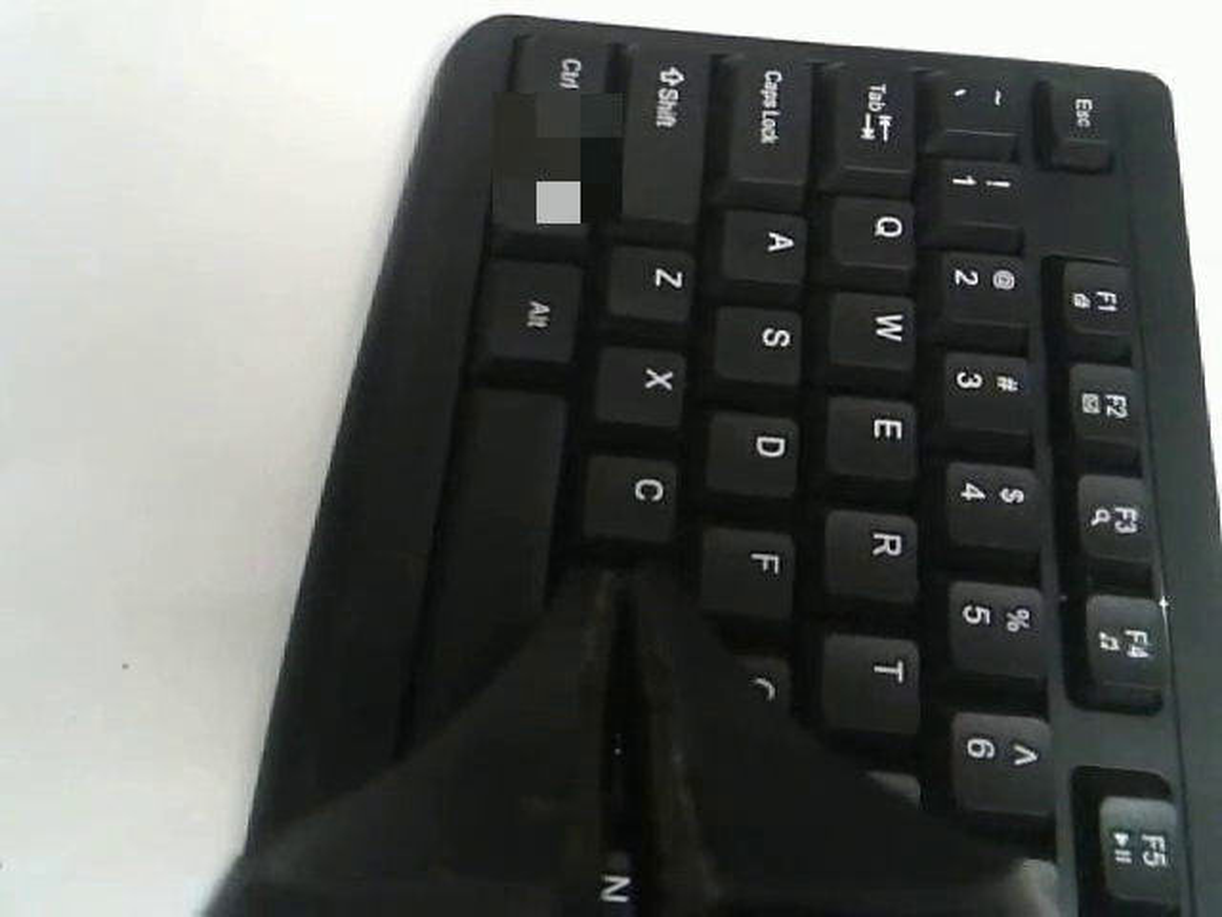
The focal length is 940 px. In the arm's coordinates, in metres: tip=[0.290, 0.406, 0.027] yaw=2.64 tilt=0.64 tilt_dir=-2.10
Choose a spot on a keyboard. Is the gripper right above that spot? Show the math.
Keyboard: at (816, 329)
Spot straight below the gripper: (613, 687)
Gap right in the picture ≈ 0.033 m
Gap up in the picture ≈ 0.059 m
Picture right, in the arm's axes = (cos(yaw), sin(yaw)) = (cos(2.64), sin(2.64)) = (-0.877, 0.481)
Picture up, in the arm's axes = (-sin(yaw), cos(yaw)) = (-0.481, -0.877)
Move = gap right × picture right + gap up × picture up = 0.033 × (-0.877, 0.481) + 0.059 × (-0.481, -0.877) = (-0.057, -0.036) m
Goal = tip + move = (0.290, 0.406) + (-0.057, -0.036) = (0.233, 0.370) m
Length of the move = √((-0.057)² + (-0.036)²) = 0.067 m
Lined up (within 0.02 m)? 0.067 ≥ 0.02, so no
